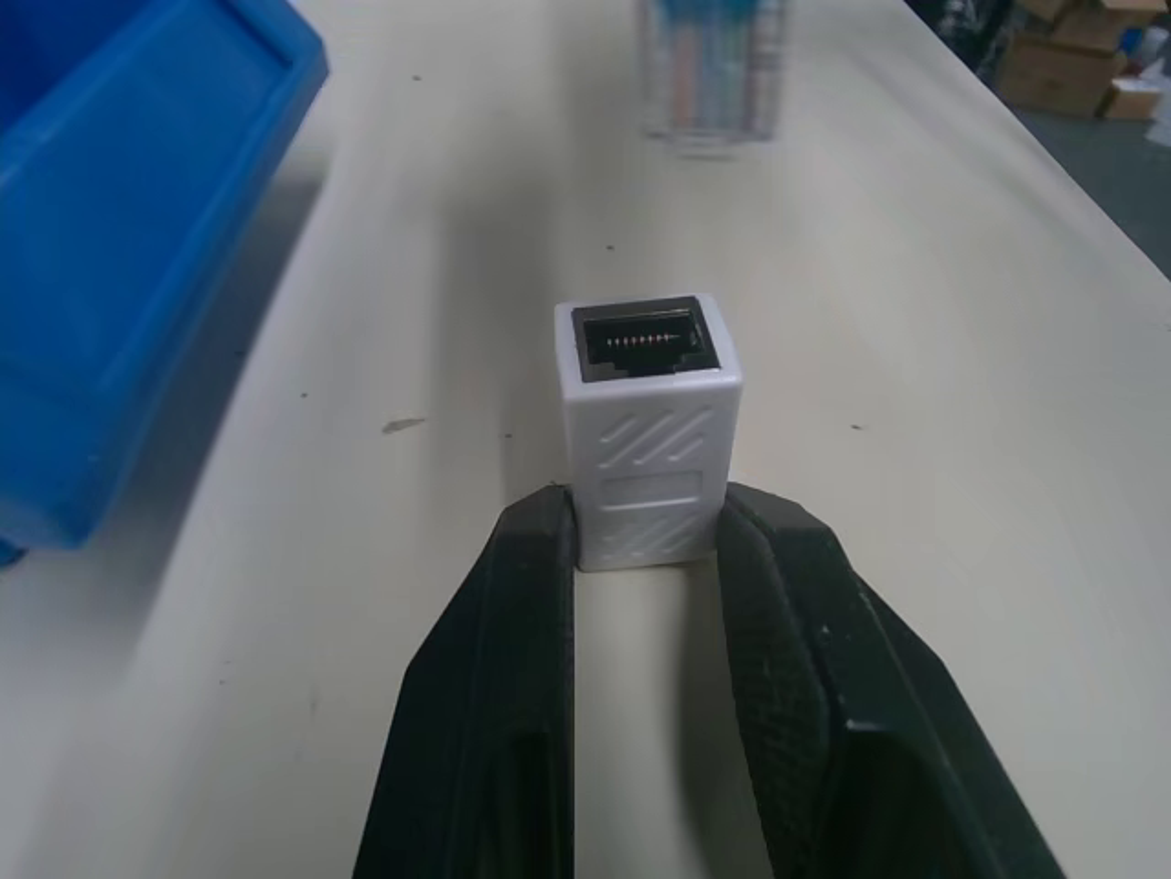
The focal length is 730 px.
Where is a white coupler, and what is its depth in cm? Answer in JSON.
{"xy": [652, 440], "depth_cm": 8.6}
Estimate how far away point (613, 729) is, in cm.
8.9
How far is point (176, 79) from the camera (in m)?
0.111
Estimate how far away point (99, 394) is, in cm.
8.2
